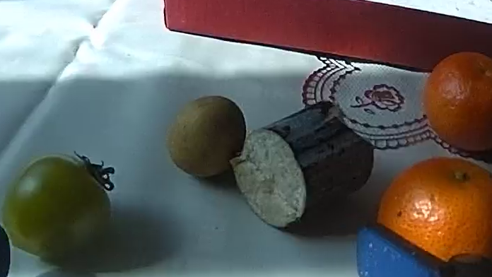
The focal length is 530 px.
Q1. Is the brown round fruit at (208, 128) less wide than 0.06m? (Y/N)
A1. Y

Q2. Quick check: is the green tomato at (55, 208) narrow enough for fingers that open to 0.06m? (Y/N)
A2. Y

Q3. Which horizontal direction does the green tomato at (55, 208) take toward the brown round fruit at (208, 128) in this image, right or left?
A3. right

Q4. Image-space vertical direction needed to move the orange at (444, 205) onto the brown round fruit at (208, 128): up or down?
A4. up

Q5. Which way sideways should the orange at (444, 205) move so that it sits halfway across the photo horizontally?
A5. left

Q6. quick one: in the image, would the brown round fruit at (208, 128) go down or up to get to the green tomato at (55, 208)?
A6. down

